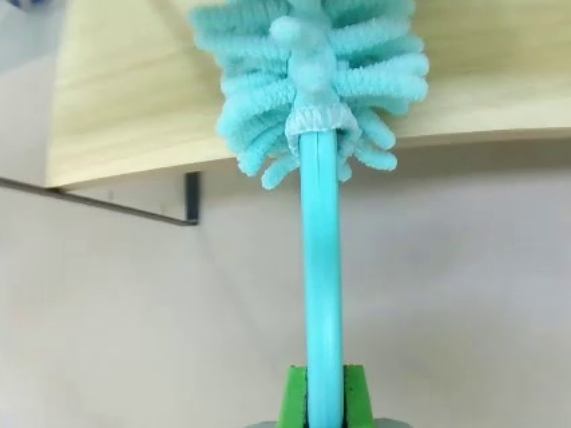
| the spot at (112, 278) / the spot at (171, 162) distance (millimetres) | 234 |
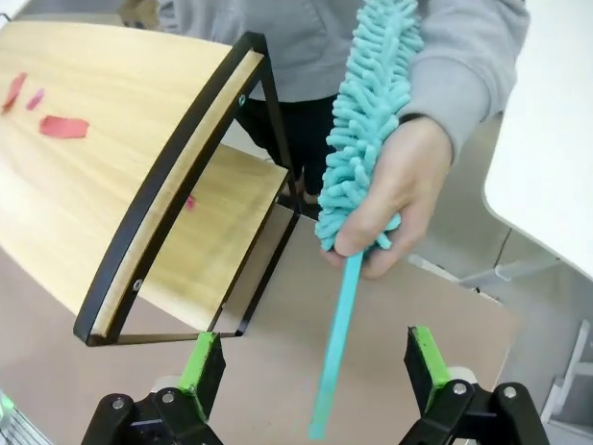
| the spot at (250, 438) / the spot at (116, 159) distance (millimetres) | 442 |
